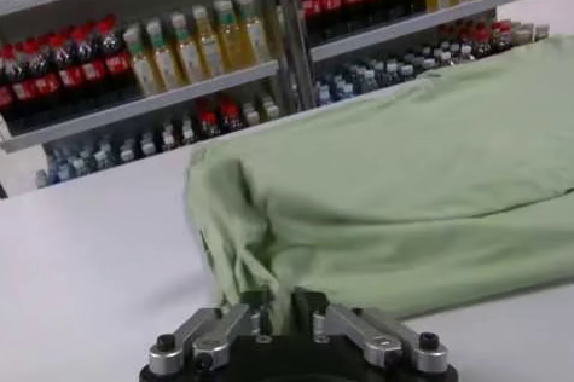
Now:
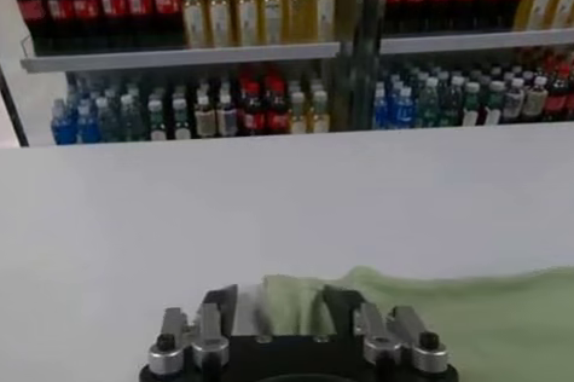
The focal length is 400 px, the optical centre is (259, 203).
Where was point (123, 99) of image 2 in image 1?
[97, 156]
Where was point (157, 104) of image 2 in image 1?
[129, 153]
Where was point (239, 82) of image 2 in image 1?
[199, 117]
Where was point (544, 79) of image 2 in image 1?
[468, 47]
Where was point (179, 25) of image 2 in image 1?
[132, 79]
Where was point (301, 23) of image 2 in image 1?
[238, 51]
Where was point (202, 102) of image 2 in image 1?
[168, 141]
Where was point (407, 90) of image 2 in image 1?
[349, 86]
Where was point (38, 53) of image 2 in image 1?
[13, 134]
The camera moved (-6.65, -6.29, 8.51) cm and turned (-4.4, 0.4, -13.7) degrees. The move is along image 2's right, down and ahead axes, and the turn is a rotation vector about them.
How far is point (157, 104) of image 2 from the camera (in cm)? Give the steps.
Match in image 1: (129, 153)
Lens distortion: small
With the camera's turn undone = (129, 153) rotated by (4.4, -0.4, 13.7) degrees = (143, 91)
Shift in x = 143 − 157 = -14 px
Pixels from centre = 143 − 259 = -116 px
Depth = (focal length × move right − pixels from centre × move ahead) ÷ shift = (400 × (-6.65) − (-116) × 8.51) ÷ (-14) = (-2660 − (-987.16)) ÷ (-14) = -1672.84 ÷ (-14) = 119.5 cm
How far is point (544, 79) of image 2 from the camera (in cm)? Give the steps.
Match in image 1: (468, 47)
Lens distortion: small
With the camera's turn undone = (468, 47) rotated by (4.4, -0.4, 13.7) degrees = (506, 67)
Shift in x = 506 − 544 = -38 px
Pixels from centre = 506 − 259 = 247 px
Depth = (focal length × move right − pixels from centre × move ahead) ÷ shift = (400 × (-6.65) − 247 × 8.51) ÷ (-38) = (-2660 − 2101.97) ÷ (-38) = -4761.97 ÷ (-38) = 125.3 cm
